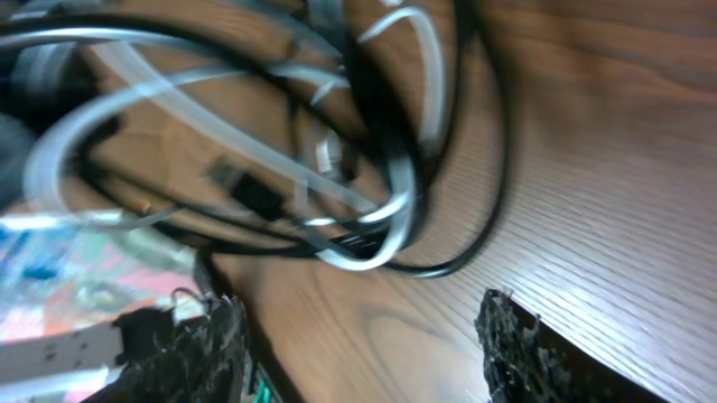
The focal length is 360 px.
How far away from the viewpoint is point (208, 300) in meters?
0.585

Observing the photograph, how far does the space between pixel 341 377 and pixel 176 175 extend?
0.694 meters

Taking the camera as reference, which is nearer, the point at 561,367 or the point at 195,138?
the point at 561,367

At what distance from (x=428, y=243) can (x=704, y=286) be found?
14.9 cm

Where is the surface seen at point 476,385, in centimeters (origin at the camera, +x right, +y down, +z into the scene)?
(8.0, 12.3, 23.9)

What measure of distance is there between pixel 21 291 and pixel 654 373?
1.196 meters

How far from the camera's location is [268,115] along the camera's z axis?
0.468 meters

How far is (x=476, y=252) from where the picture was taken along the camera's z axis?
23.7 centimetres

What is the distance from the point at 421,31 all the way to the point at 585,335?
0.221 m

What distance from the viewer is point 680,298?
0.517ft

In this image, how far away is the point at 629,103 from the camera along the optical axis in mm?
170

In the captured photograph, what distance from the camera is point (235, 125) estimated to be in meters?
0.557

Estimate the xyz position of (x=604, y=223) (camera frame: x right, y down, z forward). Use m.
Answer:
(0.124, 0.012, 0.179)

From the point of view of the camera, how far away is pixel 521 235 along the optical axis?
0.213 metres

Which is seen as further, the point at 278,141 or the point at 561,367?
the point at 278,141

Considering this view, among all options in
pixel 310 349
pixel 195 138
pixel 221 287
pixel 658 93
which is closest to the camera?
pixel 658 93

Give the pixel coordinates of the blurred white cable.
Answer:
(115, 100)

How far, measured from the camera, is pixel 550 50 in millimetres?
197
